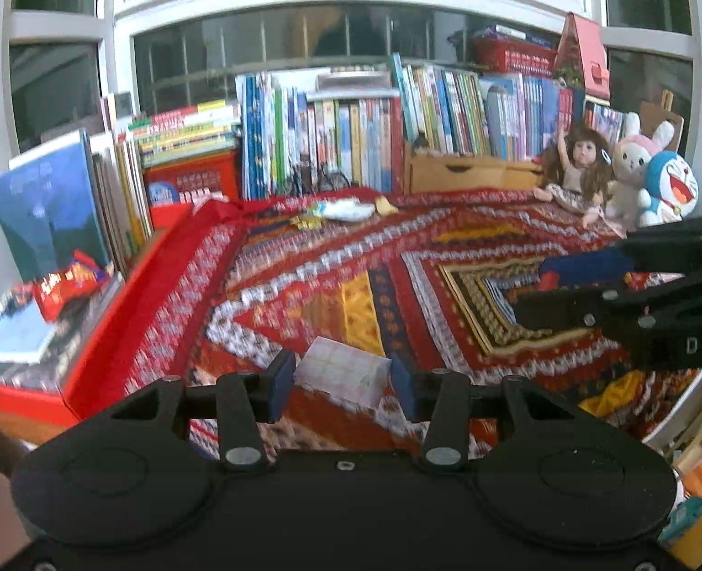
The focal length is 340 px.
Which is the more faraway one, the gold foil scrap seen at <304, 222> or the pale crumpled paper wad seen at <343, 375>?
Looks like the gold foil scrap.
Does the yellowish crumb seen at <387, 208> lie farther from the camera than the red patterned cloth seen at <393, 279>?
Yes
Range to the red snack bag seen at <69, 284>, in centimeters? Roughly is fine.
Depth: 34 centimeters.
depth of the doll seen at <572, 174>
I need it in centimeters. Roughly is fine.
Roughly 69 centimeters from the viewpoint.
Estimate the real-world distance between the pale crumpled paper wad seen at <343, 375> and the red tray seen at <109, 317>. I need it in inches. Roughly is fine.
Around 13 inches, point to point.
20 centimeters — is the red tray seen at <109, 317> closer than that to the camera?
No
